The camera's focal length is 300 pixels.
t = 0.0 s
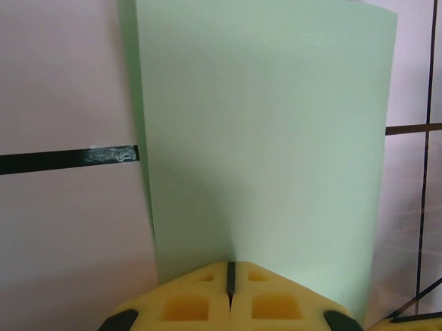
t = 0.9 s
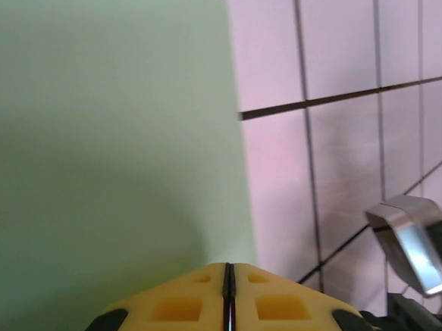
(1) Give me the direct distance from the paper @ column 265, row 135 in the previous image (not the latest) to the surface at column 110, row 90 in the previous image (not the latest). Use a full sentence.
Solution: The direct distance between the paper @ column 265, row 135 in the previous image (not the latest) and the surface at column 110, row 90 in the previous image (not the latest) works out to 2.0 inches.
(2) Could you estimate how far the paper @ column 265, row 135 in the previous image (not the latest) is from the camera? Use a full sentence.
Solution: The estimated depth of the paper @ column 265, row 135 in the previous image (not the latest) from the camera is 3.9 inches.
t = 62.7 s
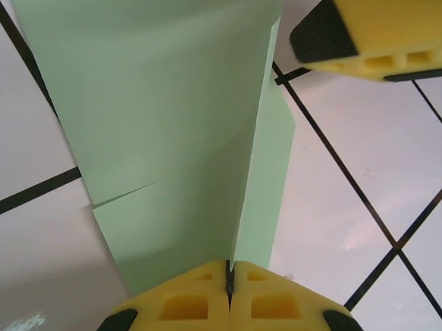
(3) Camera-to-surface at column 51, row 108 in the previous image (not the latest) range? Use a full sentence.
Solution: The distance between the lens and the surface at column 51, row 108 in the previous image (not the latest) is 3.2 inches.
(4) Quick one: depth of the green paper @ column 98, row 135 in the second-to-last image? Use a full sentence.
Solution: Looking through the camera, the green paper @ column 98, row 135 in the second-to-last image is about 3.6 inches away.
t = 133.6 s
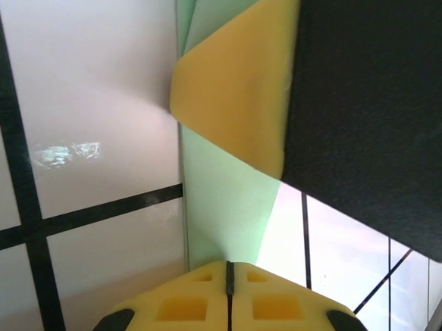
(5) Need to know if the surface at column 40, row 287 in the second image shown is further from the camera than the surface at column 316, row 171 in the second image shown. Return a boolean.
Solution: false
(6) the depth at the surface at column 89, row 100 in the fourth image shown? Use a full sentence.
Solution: From where the picture was taken, the surface at column 89, row 100 in the fourth image shown is about 2.8 inches away.
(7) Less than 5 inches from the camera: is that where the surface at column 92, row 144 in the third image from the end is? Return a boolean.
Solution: true
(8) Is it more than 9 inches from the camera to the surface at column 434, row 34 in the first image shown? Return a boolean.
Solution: false
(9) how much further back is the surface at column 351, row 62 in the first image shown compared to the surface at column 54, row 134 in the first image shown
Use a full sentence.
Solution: Taking the surface at column 54, row 134 in the first image shown as the reference, the surface at column 351, row 62 in the first image shown is farther away by 2.0 inches.
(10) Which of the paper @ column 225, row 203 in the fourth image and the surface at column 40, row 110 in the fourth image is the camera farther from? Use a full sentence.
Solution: In terms of distance to the camera, between the paper @ column 225, row 203 in the fourth image and the surface at column 40, row 110 in the fourth image the larger belongs to the paper @ column 225, row 203 in the fourth image.
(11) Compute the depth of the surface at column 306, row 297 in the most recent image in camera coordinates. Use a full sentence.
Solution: The surface at column 306, row 297 in the most recent image lies at roughly 2.7 inches from the camera.
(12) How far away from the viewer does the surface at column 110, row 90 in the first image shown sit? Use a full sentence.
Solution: The z-distance from the camera to the surface at column 110, row 90 in the first image shown is 2.8 inches.
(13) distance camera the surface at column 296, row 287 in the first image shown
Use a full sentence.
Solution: In camera coordinates, the surface at column 296, row 287 in the first image shown has a depth of 2.9 inches.
